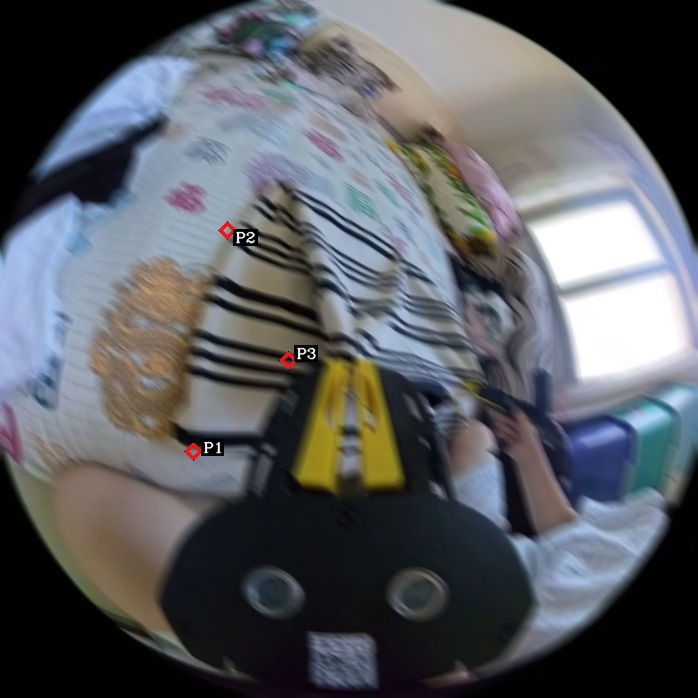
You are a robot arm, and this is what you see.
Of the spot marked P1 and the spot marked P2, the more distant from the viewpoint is the spot marked P2.
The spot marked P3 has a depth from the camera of 22.3cm.
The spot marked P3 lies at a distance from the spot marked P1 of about 13.5cm.
